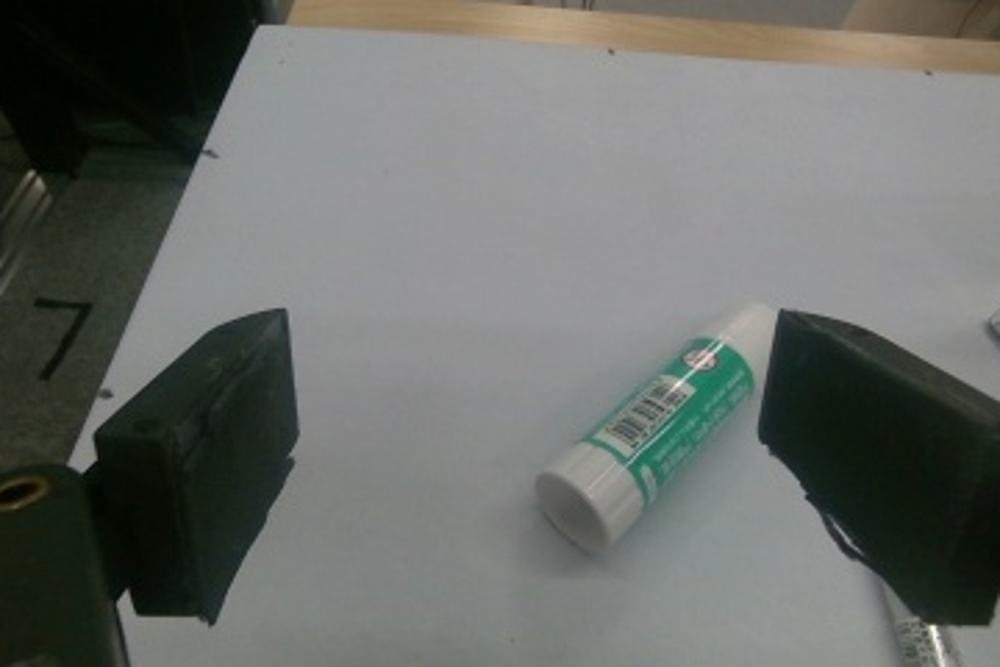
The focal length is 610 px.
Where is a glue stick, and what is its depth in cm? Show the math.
Position in the image: (668, 421)
Edge pixels: (637, 392), (696, 451)
Apparent size = sqrt((696 - 637)**2 + (451 - 392)**2) = 83 px
Physical size ~ 2.2 cm
Distance = focal length * physical size / apparent size = 610 * 2.2 / 83 = 16.2 cm
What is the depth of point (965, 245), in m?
0.267
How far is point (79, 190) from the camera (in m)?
1.130
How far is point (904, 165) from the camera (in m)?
0.305
